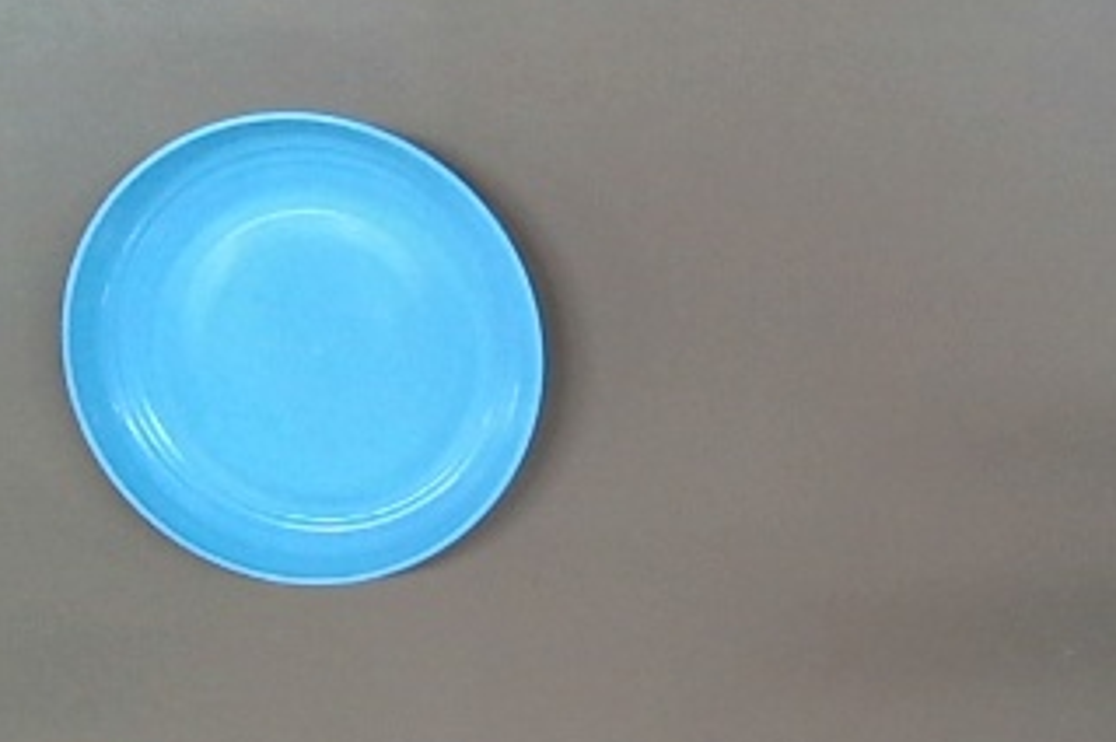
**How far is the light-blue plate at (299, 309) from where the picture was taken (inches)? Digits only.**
22.6

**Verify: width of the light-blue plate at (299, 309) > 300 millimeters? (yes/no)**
No.

